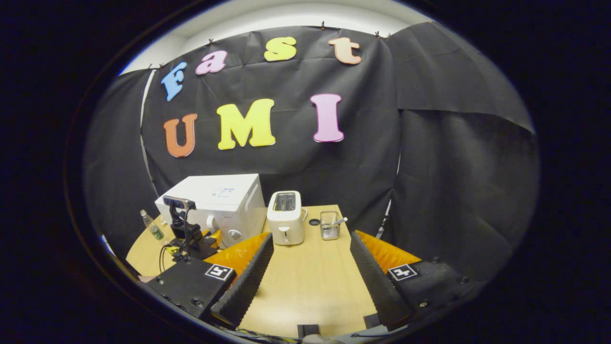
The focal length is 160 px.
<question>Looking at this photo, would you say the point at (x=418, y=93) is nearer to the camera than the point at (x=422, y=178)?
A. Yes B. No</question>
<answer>A</answer>
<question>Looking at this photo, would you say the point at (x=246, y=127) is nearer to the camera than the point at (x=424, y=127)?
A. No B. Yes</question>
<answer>A</answer>
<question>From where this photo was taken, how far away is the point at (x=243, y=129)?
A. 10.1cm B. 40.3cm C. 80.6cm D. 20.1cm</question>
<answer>C</answer>
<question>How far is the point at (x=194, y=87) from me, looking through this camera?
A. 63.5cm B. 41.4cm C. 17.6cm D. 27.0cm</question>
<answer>A</answer>
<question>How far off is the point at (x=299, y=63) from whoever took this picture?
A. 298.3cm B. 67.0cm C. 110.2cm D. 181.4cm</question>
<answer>B</answer>
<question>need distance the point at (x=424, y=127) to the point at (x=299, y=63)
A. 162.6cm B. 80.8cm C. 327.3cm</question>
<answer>B</answer>
